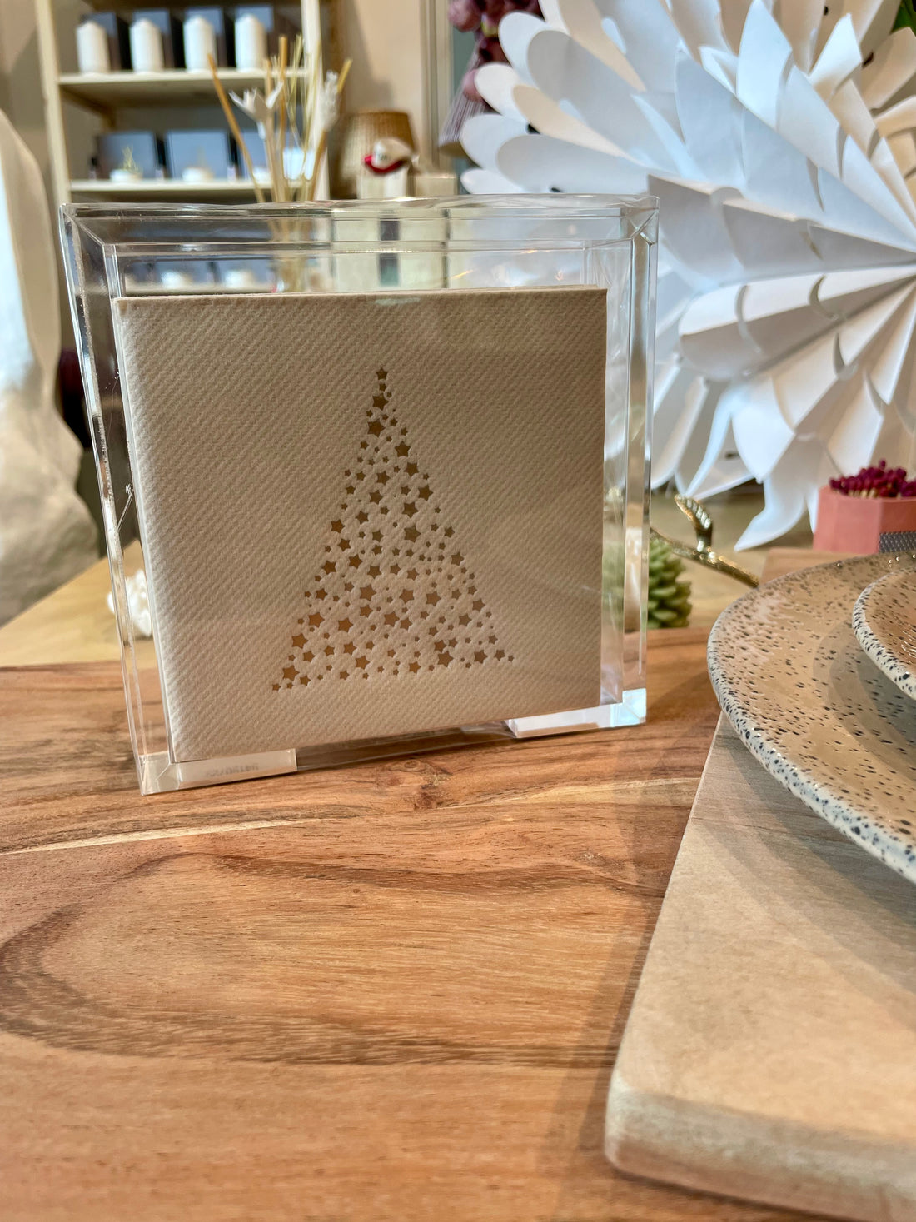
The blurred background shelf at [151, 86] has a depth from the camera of 3901 millimeters.
